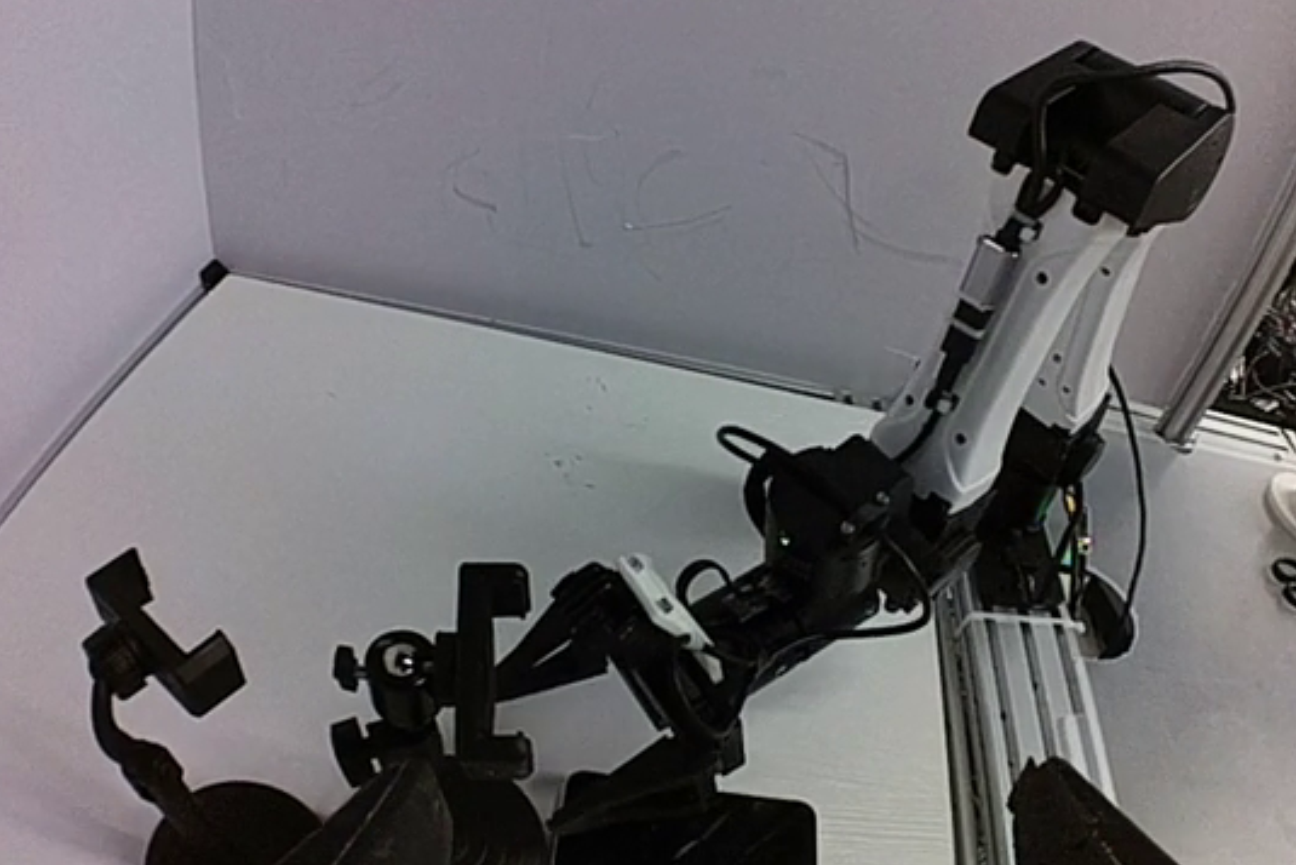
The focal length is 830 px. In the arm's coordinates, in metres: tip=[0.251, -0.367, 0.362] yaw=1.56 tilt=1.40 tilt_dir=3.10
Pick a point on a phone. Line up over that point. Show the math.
Phone: pixel (744, 854)
Going straight down, the gripper lands: below the picture
Error right in the picture ≈ 0.071 m
Error up in the picture ≈ 0.141 m
Picture right, in the arm's axes = (cos(yaw), sin(yaw)) = (cos(1.56), sin(1.56)) = (0.011, 1.000)
Picture up, in the arm's axes = (-sin(yaw), cos(yaw)) = (-1.000, 0.011)
Move = error right × picture right + error up × picture up = 0.071 × (0.011, 1.000) + 0.141 × (-1.000, 0.011) = (-0.140, 0.073) m
Target = tip + move = (0.251, -0.367) + (-0.140, 0.073) = (0.111, -0.294) m
Length of the move = √((-0.140)² + 0.073²) = 0.158 m
Lined up before the move (within 0.02 m)? 0.158 ≥ 0.02, so no
